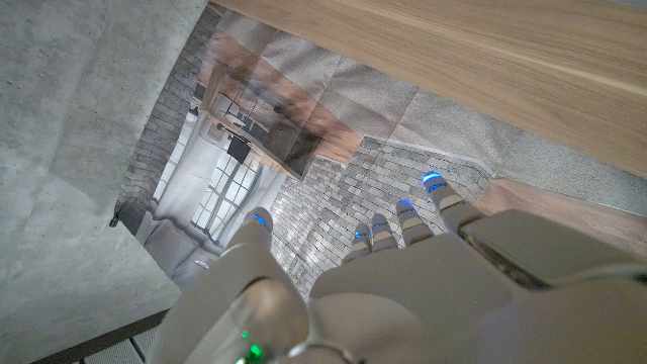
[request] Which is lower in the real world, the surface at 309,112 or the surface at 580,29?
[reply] the surface at 580,29
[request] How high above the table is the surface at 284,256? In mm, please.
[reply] 501 millimetres
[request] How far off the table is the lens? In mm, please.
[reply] 232 millimetres
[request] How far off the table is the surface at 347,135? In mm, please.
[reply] 152 millimetres
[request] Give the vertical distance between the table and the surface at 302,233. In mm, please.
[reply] 421 millimetres
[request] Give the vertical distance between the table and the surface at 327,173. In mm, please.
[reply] 255 millimetres
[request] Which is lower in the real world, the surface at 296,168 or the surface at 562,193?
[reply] the surface at 562,193
